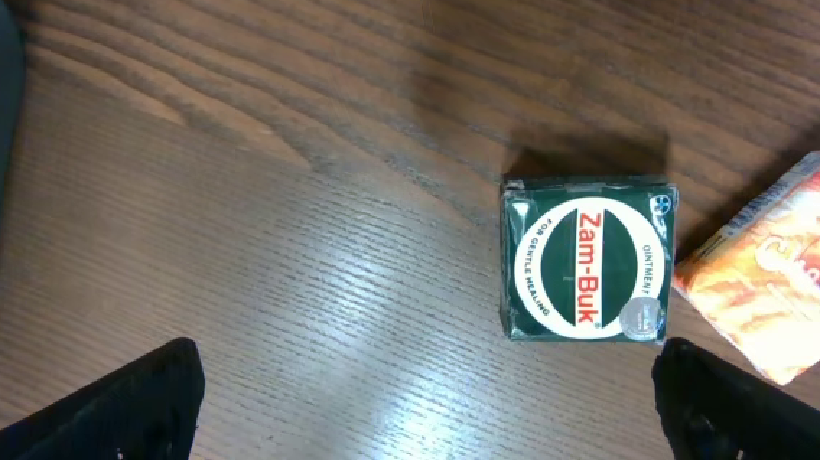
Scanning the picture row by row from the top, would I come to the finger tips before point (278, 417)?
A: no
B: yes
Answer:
B
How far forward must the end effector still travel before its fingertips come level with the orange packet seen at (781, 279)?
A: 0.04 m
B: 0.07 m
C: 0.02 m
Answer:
B
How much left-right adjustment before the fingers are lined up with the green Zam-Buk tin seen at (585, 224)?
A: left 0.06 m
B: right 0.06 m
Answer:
B
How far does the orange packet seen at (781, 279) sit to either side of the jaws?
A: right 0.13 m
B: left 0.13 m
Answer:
A
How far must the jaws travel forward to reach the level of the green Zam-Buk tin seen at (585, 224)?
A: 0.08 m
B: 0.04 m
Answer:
A
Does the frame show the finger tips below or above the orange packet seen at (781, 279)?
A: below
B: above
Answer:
A
